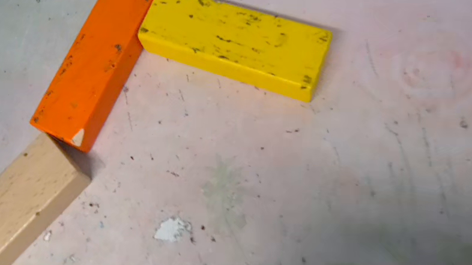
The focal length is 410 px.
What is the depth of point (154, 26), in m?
0.201
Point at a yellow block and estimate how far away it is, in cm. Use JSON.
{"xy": [263, 50], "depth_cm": 18.8}
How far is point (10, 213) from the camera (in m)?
0.189
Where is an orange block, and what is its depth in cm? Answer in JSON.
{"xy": [92, 75], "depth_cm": 20.0}
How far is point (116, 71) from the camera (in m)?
0.201
